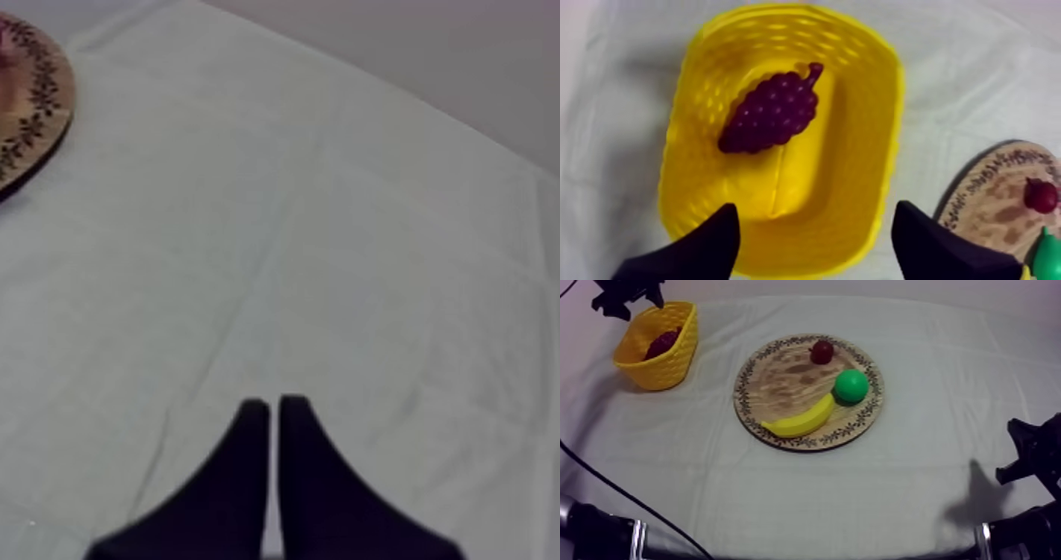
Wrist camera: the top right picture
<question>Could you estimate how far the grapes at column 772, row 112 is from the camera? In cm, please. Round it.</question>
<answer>28 cm</answer>
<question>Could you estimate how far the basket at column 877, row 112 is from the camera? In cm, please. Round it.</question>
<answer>26 cm</answer>
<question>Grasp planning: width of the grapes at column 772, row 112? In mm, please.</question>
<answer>61 mm</answer>
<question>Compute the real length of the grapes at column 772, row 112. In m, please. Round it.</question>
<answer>0.13 m</answer>
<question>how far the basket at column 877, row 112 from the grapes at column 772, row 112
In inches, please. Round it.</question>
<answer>4 in</answer>
